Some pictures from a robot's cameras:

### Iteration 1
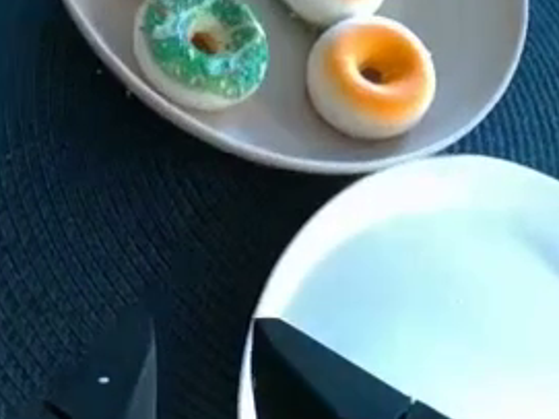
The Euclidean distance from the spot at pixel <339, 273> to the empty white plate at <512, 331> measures 2.9 in.
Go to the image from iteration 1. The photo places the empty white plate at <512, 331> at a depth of 10.9 in.
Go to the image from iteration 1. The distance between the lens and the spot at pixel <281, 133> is 9.9 in.

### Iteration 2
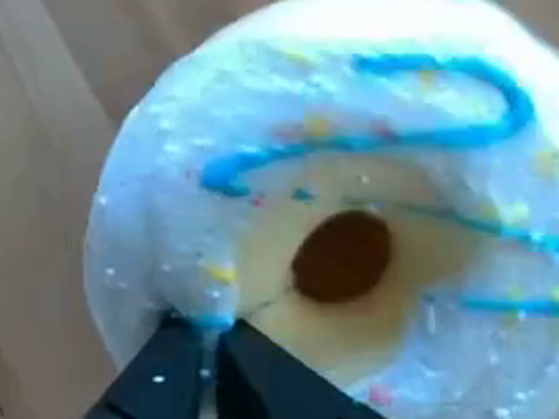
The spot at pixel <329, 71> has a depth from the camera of 3.9 in.
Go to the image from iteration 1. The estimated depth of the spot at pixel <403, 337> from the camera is 10.1 in.

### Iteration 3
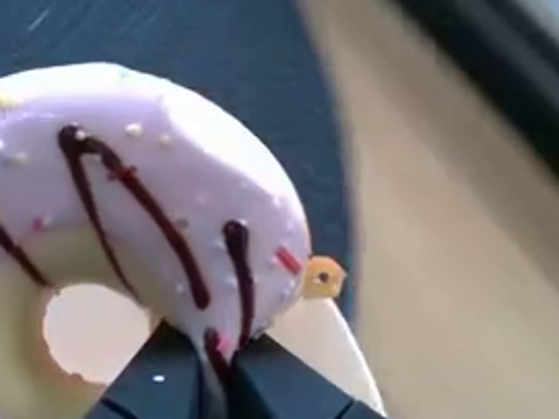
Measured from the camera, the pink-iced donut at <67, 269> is 3.7 in away.
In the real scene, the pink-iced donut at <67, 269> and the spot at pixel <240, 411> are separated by 1.3 in, point to point.
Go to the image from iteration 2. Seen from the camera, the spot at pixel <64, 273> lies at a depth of 5.0 in.
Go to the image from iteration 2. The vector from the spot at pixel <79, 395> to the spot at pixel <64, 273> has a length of 1.0 in.
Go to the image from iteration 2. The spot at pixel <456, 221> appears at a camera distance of 4.4 in.
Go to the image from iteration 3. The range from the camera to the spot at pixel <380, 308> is 7.3 in.
